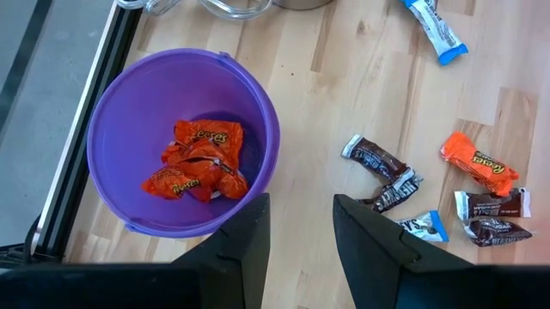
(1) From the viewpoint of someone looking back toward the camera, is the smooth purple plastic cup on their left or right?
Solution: right
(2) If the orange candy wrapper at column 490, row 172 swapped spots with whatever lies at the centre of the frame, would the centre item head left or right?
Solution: right
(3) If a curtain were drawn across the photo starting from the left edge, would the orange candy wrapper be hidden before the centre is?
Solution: no
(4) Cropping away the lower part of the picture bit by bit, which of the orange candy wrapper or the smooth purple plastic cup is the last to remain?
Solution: the smooth purple plastic cup
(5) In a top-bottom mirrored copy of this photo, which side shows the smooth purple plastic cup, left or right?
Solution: left
